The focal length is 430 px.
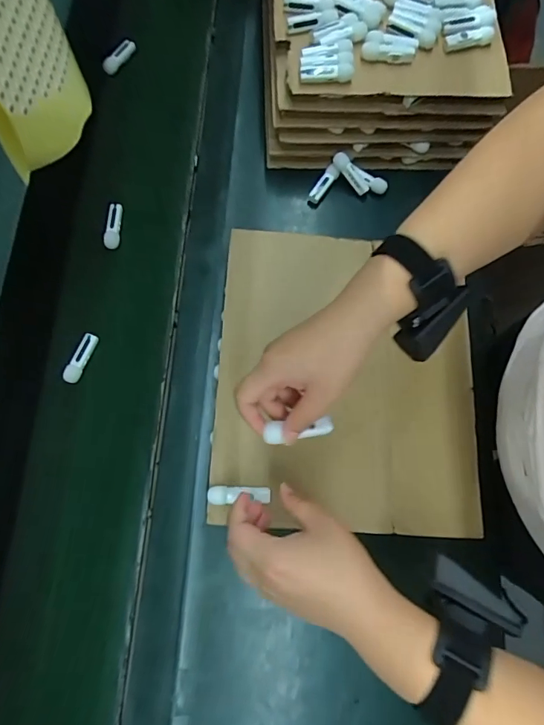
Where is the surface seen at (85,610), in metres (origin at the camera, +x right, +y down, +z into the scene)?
(-0.219, 0.292, 0.509)

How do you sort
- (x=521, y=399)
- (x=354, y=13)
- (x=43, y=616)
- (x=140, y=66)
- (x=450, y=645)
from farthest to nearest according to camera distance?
(x=140, y=66), (x=354, y=13), (x=43, y=616), (x=521, y=399), (x=450, y=645)

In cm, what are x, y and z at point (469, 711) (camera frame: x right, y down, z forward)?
(12.2, 21.5, 26.7)

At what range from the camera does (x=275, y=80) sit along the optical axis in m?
0.563

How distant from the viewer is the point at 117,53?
0.667 meters

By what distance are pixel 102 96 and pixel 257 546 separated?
2.300 feet

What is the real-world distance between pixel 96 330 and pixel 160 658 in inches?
15.57

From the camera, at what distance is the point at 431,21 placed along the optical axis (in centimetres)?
55.0

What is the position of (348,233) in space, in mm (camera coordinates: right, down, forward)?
(109, -185, 620)

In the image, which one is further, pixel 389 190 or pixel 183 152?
pixel 183 152

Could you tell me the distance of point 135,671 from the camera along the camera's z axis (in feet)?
1.477

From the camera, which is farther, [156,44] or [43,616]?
[156,44]

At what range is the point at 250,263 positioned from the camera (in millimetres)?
538

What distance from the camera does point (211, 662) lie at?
1.513ft

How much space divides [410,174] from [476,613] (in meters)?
0.553

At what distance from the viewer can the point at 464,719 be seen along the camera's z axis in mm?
267

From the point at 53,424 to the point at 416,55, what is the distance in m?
0.665

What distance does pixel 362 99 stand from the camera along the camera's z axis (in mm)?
546

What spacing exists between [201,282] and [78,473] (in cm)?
30.4

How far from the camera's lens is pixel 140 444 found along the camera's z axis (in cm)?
60.2

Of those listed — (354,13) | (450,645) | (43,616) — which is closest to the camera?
(450,645)

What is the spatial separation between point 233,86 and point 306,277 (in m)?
0.404

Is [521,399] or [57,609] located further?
[57,609]
